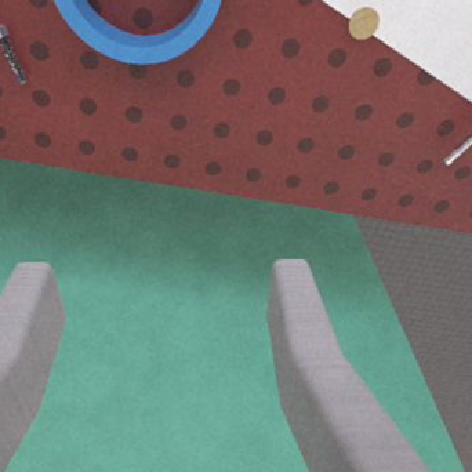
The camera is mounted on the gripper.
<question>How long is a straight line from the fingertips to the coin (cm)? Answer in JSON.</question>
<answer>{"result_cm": 24.1}</answer>
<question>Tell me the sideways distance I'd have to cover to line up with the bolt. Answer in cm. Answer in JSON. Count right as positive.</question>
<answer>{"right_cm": -10.8}</answer>
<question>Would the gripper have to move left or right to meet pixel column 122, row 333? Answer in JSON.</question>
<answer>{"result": "left"}</answer>
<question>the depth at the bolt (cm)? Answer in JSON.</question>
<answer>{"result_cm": 28.5}</answer>
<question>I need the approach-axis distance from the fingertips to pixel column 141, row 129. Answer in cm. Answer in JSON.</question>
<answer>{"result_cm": 21.9}</answer>
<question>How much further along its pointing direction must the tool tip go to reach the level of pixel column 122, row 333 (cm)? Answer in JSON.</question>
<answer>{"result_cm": 24.6}</answer>
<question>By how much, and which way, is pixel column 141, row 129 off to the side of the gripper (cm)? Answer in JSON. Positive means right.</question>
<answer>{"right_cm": -3.2}</answer>
